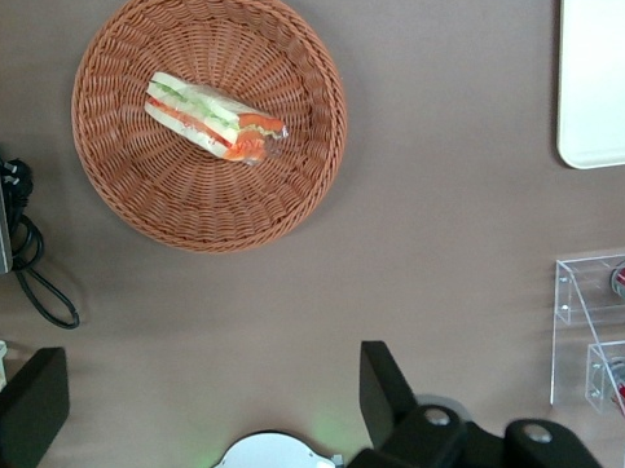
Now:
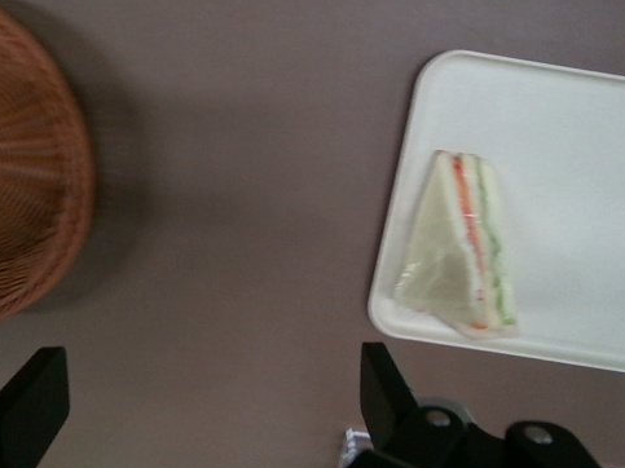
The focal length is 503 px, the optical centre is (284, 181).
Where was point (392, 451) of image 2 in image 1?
on the gripper
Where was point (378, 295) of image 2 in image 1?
[564, 137]
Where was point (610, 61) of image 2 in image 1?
out of view
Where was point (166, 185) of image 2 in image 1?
[382, 98]
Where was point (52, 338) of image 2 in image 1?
[313, 249]
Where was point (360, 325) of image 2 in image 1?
[552, 169]
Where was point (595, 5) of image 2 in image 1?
out of view
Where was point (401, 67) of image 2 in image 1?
out of view
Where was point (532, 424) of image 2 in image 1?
on the gripper
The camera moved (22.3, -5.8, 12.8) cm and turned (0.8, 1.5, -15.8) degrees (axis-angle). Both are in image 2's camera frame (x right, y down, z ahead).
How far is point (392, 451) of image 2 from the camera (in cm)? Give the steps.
Match in image 1: it moves with the camera, so can't triangulate
Depth by eye ~ 9.2 cm
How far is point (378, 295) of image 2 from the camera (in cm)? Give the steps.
Match in image 1: (564, 137)
Lens distortion: small
With the camera's turn undone = (564, 137) rotated by (-0.8, -1.5, 15.8) degrees = (548, 220)
Parallax in x = 548 - 378 = 170 px
Pixels from centre = 548 - 284 = 264 px
Depth = (focal length * move right - pixels from centre * move ahead) / parallax = (503 * 22.3 - 264 * 12.8) / 170 = (11216.9 - 3379.2) / 170 = 7837.7 / 170 = 46.1 cm
